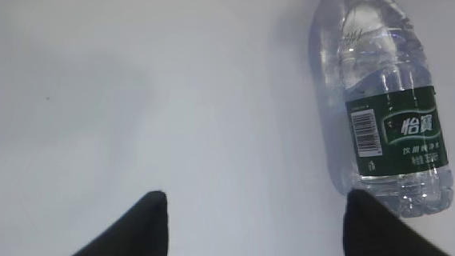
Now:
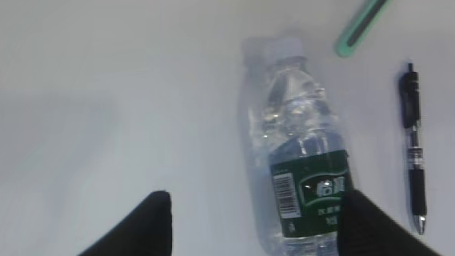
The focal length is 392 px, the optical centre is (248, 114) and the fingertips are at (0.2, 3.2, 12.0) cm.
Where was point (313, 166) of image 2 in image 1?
[398, 103]
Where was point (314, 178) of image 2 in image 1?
[399, 116]
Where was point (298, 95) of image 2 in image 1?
[379, 27]
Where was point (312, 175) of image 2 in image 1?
[396, 112]
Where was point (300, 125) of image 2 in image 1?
[382, 59]
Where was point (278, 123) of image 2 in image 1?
[356, 57]
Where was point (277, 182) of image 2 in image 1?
[356, 118]
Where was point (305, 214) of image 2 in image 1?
[388, 153]
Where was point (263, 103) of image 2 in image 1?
[338, 35]
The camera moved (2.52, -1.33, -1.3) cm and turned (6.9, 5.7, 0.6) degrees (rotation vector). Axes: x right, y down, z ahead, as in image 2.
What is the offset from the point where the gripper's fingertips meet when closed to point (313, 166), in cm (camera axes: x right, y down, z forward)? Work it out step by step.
In image 1: (398, 103)
Lens distortion: small
Without the rotation = (398, 103) rotated by (-6.9, -5.7, -0.6) degrees = (355, 149)
Parallax in x = 355 - 313 = 42 px
Pixels from centre = 355 - 248 = 107 px
Depth = (focal length * move right - pixels from centre * move ahead) / parallax = (392 * 2.52 - 107 * (-1.3)) / 42 = (987.84 - (-139.1)) / 42 = 1126.94 / 42 = 26.8 cm
Right of the camera = (x - centre x) * depth / focal length = (313 - 248) * 26.8 / 392 = 4.4 cm
Down from the camera = (y - centre y) * depth / focal length = (166 - 114) * 26.8 / 392 = 3.6 cm
From the fingertips = (right, down, depth) - fingertips = (4.4, 3.6, 26.8) - (0.2, 3.2, 12.0) = (4.2, 0.4, 14.8) cm
Would closing now pinch that exact spot? no
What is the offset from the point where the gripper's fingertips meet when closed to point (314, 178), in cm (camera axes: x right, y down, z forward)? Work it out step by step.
In image 1: (399, 116)
Lens distortion: small
Without the rotation = (399, 116) rotated by (-6.9, -5.7, -0.6) degrees = (357, 161)
Parallax in x = 357 - 314 = 43 px
Pixels from centre = 357 - 248 = 109 px
Depth = (focal length * move right - pixels from centre * move ahead) / parallax = (392 * 2.52 - 109 * (-1.3)) / 43 = (987.84 - (-141.7)) / 43 = 1129.54 / 43 = 26.3 cm
Right of the camera = (x - centre x) * depth / focal length = (314 - 248) * 26.3 / 392 = 4.4 cm
Down from the camera = (y - centre y) * depth / focal length = (178 - 114) * 26.3 / 392 = 4.3 cm
From the fingertips = (right, down, depth) - fingertips = (4.4, 4.3, 26.3) - (0.2, 3.2, 12.0) = (4.2, 1.1, 14.3) cm
Would closing now pinch that exact spot? no
